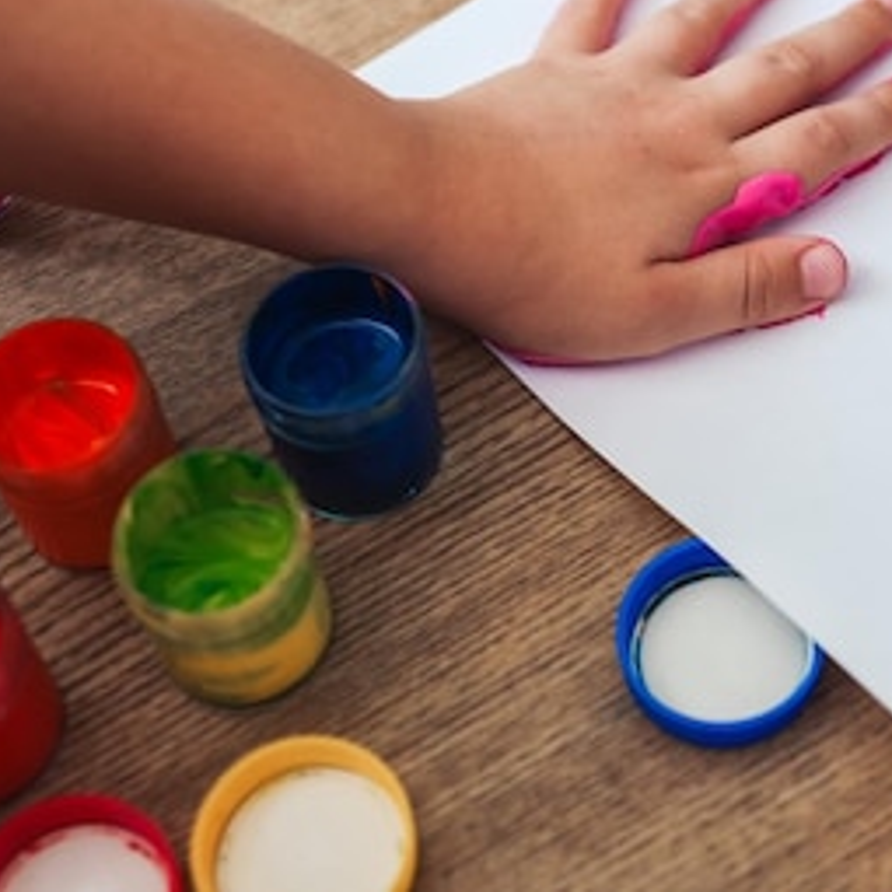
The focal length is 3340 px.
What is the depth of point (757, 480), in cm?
67.0
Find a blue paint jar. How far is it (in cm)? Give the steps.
Position in the image: (344, 390)
Edges: (313, 271), (379, 512)
Size in the image = √((379 − 313)² + (512 − 271)²) = 250 px
Physical size ≈ 4.9 cm
Distance from the camera = focal length × physical size / size in the image = 3340 × 4.9 / 250 = 65.5 cm
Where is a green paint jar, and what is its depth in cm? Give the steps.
Position in the image: (222, 575)
Edges: (176, 456), (271, 697)
Size in the image = √((271 − 176)² + (697 − 456)²) = 259 px
Physical size ≈ 4.9 cm
Distance from the camera = focal length × physical size / size in the image = 3340 × 4.9 / 259 = 63.2 cm
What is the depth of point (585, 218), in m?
0.70
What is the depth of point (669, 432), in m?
0.68
